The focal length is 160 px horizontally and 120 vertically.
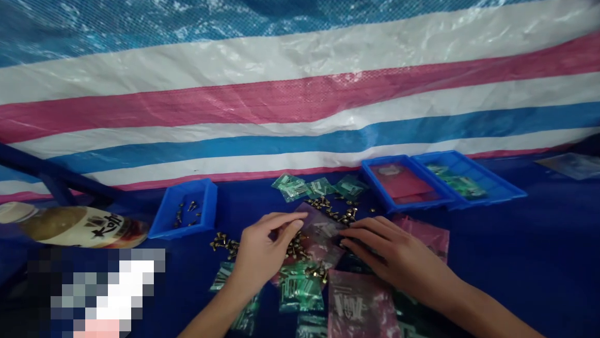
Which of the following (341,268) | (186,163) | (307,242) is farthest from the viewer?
(186,163)

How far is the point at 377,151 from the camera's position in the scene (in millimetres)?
373

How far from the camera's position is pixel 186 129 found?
0.29 metres

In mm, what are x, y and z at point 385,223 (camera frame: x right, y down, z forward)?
(115, 97, 225)

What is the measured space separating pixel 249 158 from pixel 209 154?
3.58 inches

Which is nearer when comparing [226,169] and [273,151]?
[273,151]

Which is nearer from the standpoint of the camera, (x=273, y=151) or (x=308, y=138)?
(x=308, y=138)

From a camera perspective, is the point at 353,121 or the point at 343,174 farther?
the point at 343,174

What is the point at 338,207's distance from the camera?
324mm

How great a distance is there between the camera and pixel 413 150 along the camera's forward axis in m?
0.38

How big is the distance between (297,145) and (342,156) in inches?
4.12

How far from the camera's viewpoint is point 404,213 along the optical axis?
30.7cm

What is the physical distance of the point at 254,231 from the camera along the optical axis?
0.707 feet

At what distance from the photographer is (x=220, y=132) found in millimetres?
304

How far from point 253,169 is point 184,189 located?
17.4cm

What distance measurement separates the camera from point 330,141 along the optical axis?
1.099 feet

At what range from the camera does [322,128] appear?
27.5cm

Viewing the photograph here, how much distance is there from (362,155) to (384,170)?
0.06 metres

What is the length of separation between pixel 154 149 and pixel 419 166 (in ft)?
1.87

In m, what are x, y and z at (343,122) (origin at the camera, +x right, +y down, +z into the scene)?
(0.073, -0.104, 0.279)

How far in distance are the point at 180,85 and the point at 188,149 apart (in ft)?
0.64

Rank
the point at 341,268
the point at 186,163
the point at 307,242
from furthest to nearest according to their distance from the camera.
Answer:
the point at 186,163 > the point at 307,242 > the point at 341,268

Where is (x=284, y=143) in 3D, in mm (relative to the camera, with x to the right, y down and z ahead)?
(-33, -73, 349)
